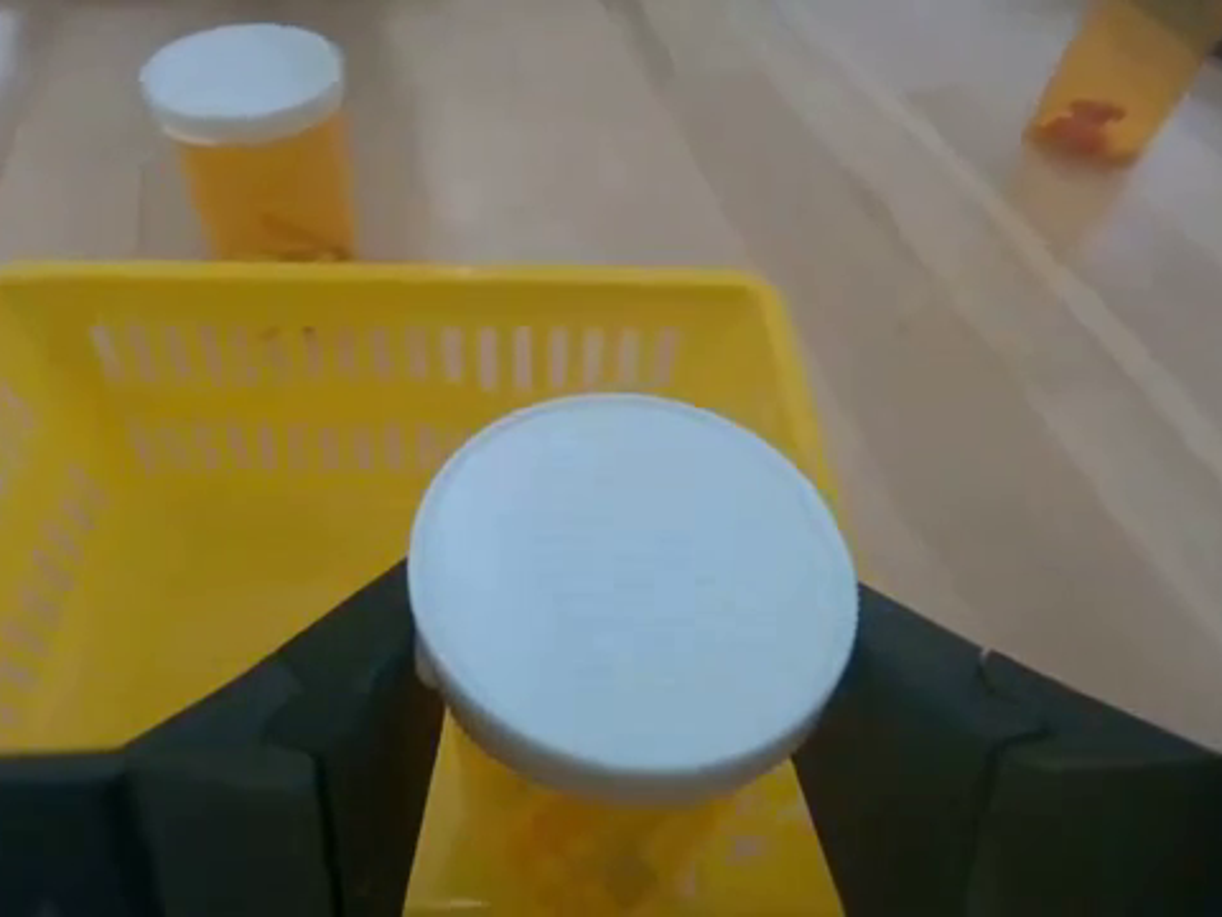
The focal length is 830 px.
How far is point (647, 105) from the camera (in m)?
0.317
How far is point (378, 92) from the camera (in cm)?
31.9
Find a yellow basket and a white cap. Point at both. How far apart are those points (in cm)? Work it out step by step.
Yellow basket: at (161, 431), depth ≈ 17.8 cm
White cap: at (630, 571), depth ≈ 8.5 cm
Difference across the image ≈ 9.1 cm
Depth difference = 17.8 − 8.5 = 9.3 cm
Distance = √(difference across the image² + depth difference²) = √(9.1² + 9.3²) = 13.0 cm
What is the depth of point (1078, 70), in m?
0.285
